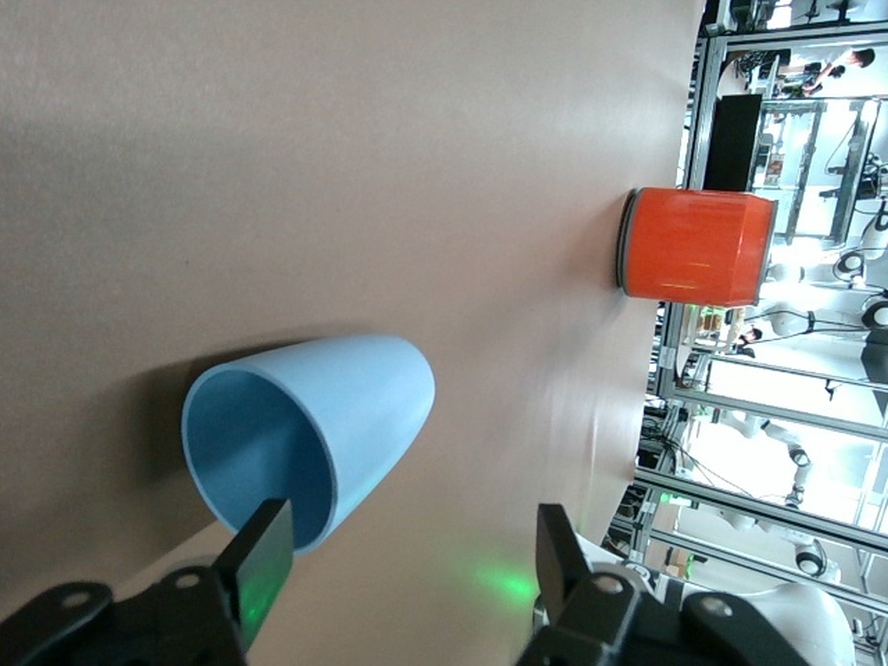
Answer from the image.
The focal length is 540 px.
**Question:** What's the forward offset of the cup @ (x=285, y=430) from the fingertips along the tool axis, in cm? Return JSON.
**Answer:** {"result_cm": 9}

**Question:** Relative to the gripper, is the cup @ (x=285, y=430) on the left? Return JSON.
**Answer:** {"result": true}

